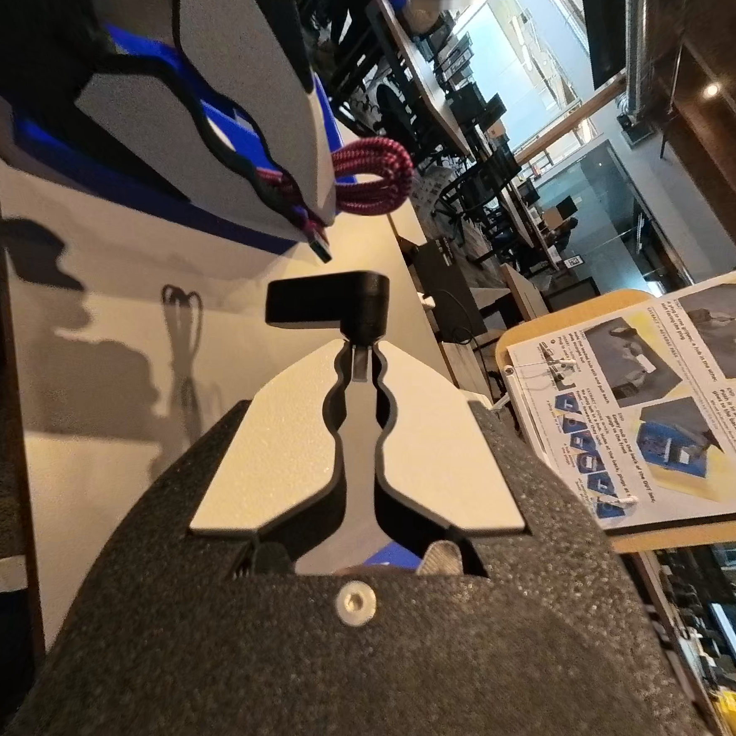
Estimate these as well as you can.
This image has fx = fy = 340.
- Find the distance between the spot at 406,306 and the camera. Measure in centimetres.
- That's 62.4 cm.
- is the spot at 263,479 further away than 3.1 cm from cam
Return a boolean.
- true
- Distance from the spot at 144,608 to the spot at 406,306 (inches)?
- approx 23.6 in
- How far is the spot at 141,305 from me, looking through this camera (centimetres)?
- Looks like 26.2 cm.
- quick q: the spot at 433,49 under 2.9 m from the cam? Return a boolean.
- false
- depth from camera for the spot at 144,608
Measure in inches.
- The camera is 2.1 in from the spot at 144,608.
